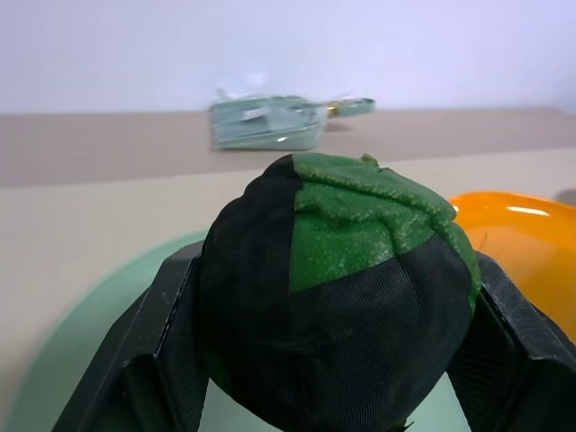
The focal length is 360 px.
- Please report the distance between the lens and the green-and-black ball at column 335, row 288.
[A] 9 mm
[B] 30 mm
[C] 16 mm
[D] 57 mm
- [D]
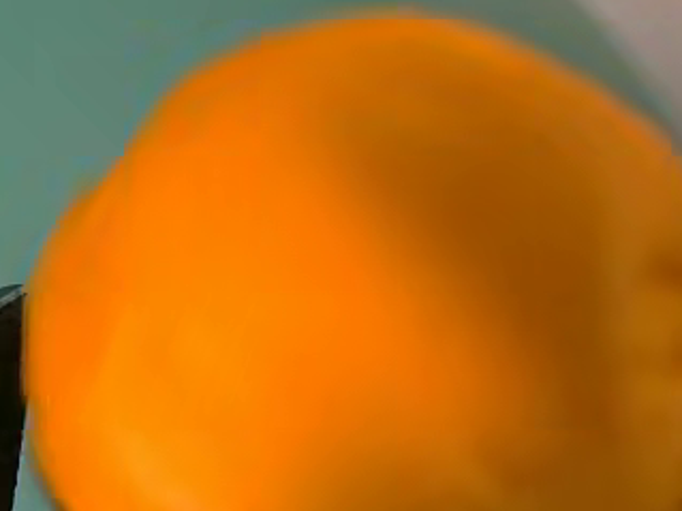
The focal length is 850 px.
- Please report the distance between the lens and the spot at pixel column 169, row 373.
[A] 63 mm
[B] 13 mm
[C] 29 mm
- [A]
